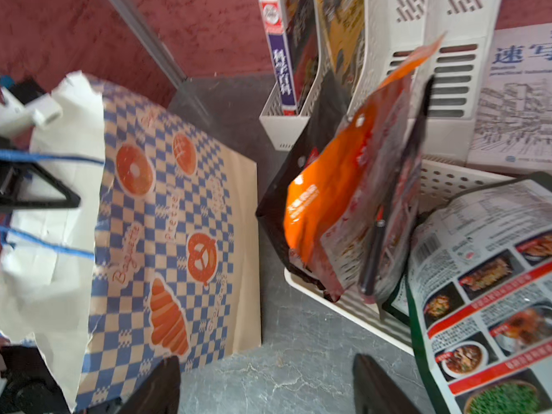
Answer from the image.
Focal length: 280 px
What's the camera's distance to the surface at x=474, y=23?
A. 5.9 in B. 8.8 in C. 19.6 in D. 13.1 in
C

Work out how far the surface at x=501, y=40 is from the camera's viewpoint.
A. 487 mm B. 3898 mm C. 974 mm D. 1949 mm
A

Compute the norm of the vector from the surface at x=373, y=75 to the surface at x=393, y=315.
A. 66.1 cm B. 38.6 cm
B

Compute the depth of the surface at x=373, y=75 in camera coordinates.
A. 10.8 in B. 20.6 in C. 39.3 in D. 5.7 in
B

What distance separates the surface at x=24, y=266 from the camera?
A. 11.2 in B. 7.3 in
A

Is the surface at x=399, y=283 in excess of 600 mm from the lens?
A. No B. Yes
A

